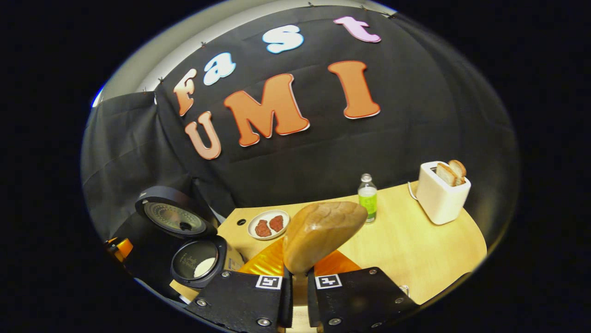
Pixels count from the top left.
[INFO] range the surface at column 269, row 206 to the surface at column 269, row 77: 750 mm.
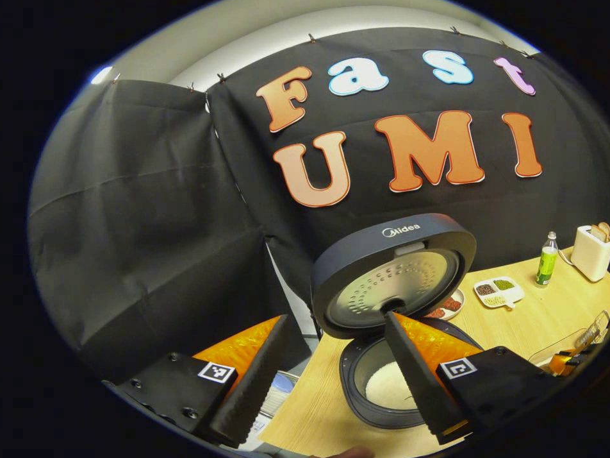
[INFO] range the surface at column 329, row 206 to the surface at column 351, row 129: 352 mm.
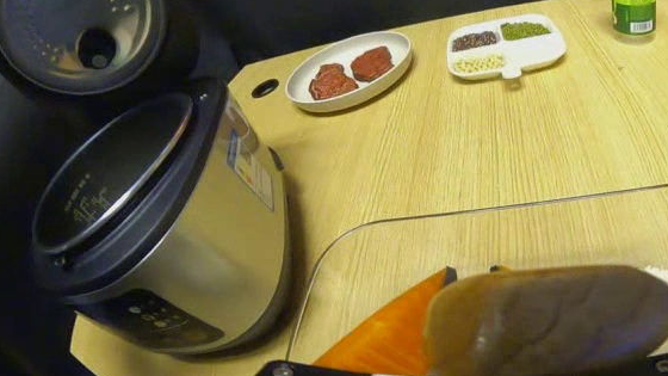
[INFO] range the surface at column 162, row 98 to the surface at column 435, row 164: 274 mm.
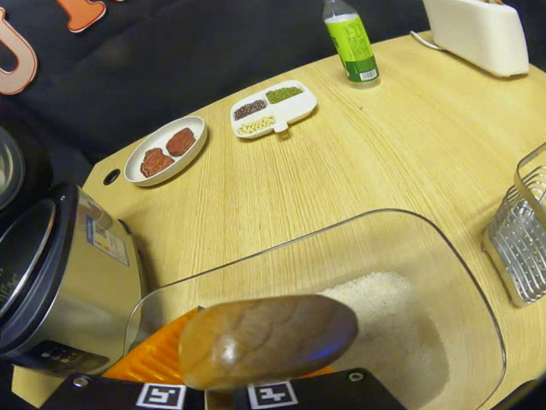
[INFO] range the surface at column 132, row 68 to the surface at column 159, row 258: 548 mm.
